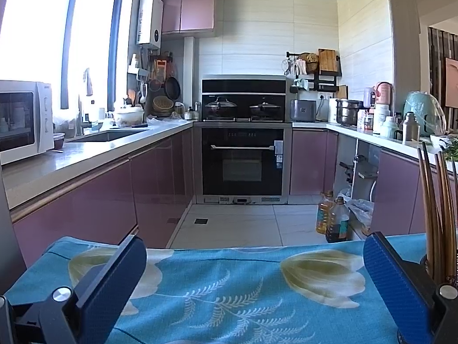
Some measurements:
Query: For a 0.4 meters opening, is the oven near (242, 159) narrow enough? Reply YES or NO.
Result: NO
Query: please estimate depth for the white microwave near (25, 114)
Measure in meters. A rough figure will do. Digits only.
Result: 0.61
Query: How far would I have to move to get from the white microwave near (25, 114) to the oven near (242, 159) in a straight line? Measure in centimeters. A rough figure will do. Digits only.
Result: 200
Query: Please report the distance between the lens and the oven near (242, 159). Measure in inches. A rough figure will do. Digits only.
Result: 99
